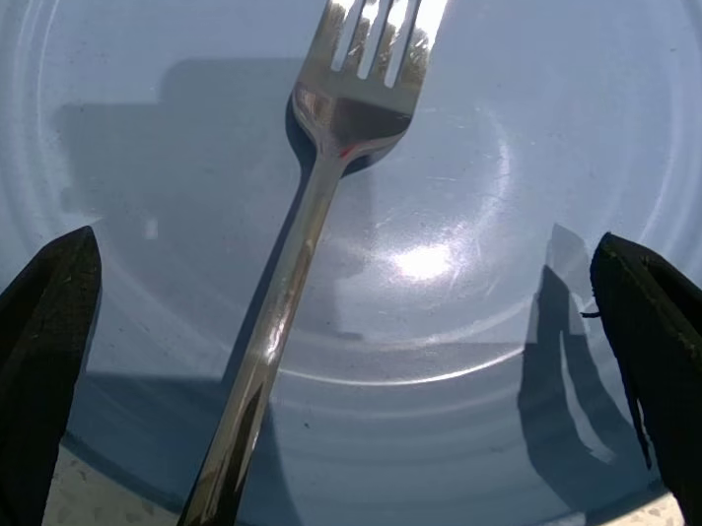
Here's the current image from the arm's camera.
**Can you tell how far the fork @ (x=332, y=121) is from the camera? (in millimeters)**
136

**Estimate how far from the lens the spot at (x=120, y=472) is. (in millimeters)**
103

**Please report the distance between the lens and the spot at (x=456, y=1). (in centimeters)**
15

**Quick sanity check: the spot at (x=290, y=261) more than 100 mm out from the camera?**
yes

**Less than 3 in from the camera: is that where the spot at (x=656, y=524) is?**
no

